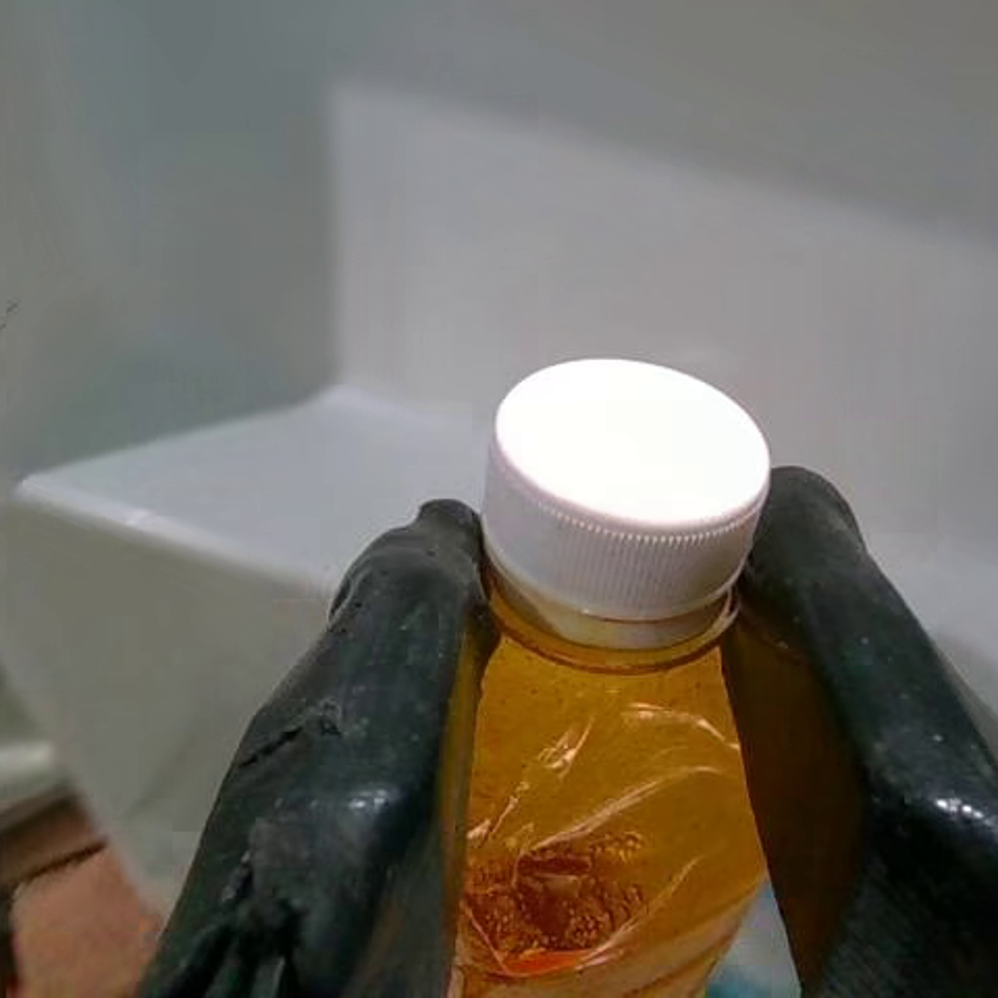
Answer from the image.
**Estimate the distance between the camera and the bottle @ (614, 868).**
10.3 centimetres

**How far is the white cap @ (628, 468) from where the picture was taken?**
7.7 centimetres

**need width of the white cap @ (628, 468)**
2.5 centimetres

